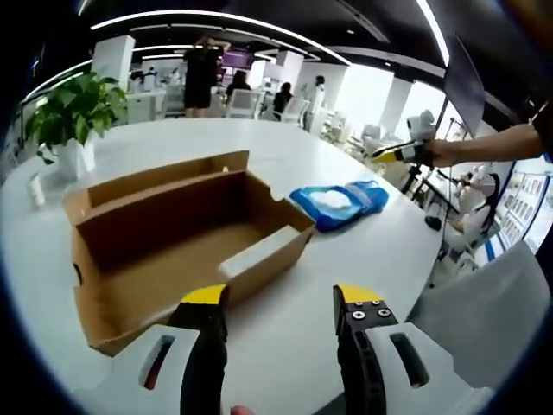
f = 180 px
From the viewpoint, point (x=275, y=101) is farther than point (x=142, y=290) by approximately 265.3 cm.
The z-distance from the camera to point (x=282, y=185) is 47.5 cm.
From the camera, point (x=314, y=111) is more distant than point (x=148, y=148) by 307.7 cm.
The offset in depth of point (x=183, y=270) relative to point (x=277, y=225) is -6.6 cm.
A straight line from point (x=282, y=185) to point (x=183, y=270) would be 32.6 cm long.
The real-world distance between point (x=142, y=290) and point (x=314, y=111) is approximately 412.4 cm.
